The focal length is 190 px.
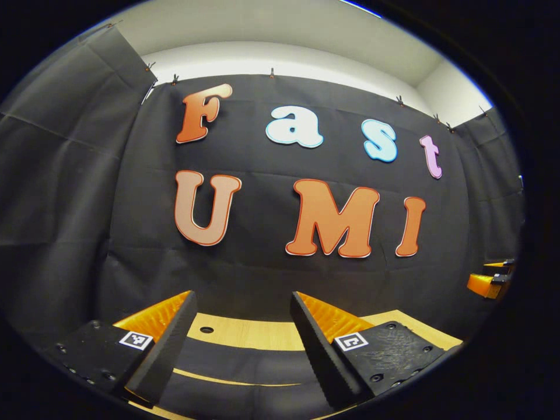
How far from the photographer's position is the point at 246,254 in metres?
0.665

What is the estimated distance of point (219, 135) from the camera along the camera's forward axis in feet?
2.110

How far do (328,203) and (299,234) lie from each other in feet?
0.542

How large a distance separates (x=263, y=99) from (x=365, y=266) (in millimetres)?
883

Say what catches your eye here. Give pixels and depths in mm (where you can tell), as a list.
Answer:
- jeans (245,377)
- light wooden table (245,333): 582 mm

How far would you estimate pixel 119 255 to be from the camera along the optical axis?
0.563 m

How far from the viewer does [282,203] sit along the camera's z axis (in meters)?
0.654

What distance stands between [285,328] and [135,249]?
765 millimetres

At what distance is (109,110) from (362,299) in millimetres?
1477

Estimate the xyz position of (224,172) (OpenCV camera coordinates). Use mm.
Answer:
(-198, -154, 641)

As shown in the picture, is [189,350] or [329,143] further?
[329,143]

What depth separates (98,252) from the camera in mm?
482

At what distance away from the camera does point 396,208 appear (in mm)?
696

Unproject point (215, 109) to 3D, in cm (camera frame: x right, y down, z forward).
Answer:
(-24.6, -48.0, 64.2)

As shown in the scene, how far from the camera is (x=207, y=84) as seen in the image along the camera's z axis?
63.7 centimetres

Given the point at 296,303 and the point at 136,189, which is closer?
the point at 296,303

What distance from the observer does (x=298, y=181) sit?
0.652 metres

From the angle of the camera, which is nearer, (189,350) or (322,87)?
(189,350)
